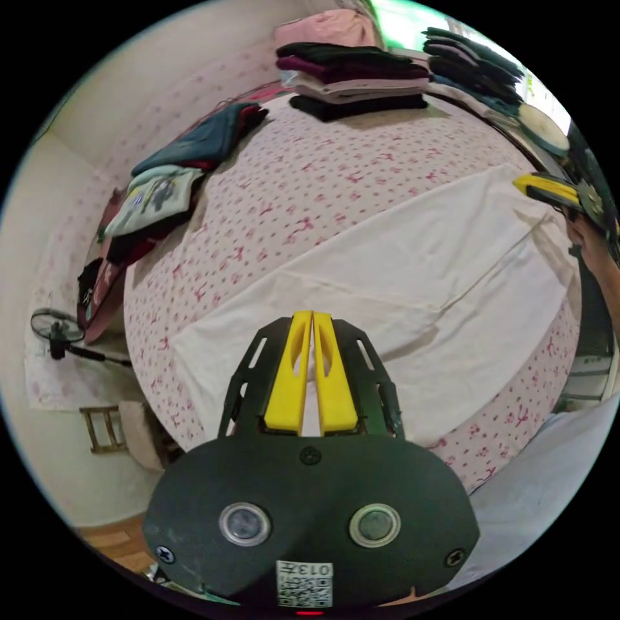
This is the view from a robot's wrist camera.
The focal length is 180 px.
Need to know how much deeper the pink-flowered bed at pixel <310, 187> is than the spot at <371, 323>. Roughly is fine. About 6 centimeters.
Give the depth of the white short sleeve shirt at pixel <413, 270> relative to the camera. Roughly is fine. About 18 centimeters.
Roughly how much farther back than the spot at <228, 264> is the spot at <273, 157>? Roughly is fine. About 4 centimeters.
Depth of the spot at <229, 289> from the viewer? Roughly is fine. About 23 centimeters.
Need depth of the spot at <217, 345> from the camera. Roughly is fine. About 22 centimeters.
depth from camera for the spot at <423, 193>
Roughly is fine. About 19 centimeters.
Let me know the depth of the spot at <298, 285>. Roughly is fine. About 21 centimeters.
